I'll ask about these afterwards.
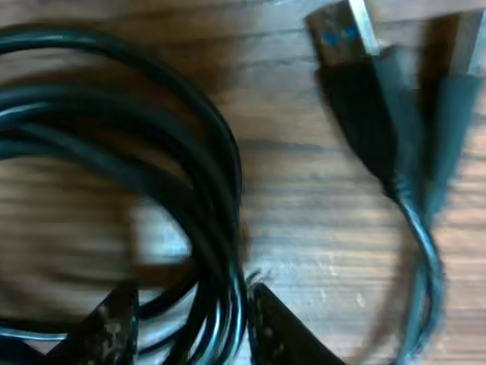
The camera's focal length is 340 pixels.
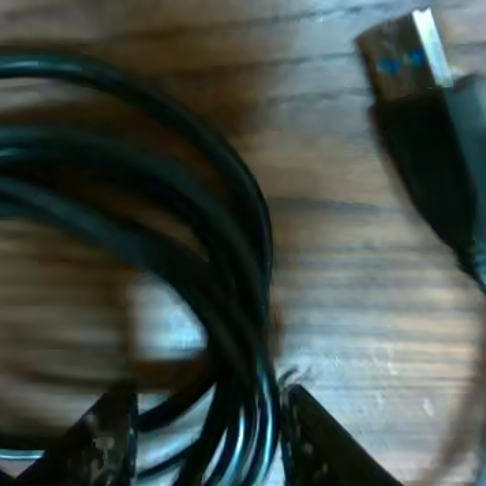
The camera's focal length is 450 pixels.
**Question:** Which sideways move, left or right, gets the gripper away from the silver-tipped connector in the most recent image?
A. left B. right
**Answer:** A

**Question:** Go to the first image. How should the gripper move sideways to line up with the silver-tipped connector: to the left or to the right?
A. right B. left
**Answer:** A

